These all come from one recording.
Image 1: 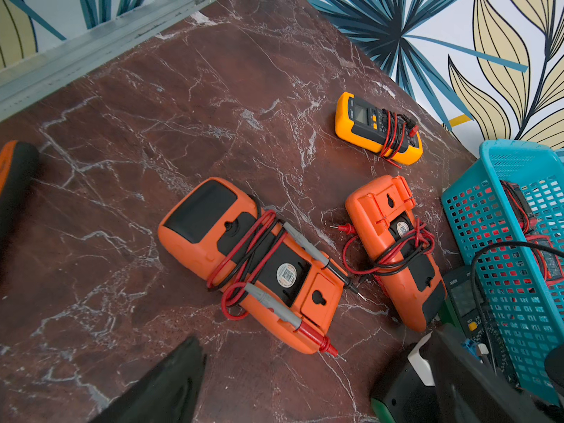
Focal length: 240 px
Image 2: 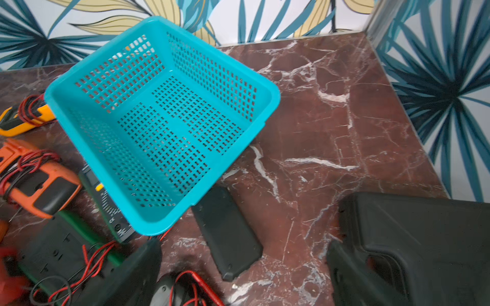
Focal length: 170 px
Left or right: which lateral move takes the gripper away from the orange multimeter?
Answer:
right
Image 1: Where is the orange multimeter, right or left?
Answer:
right
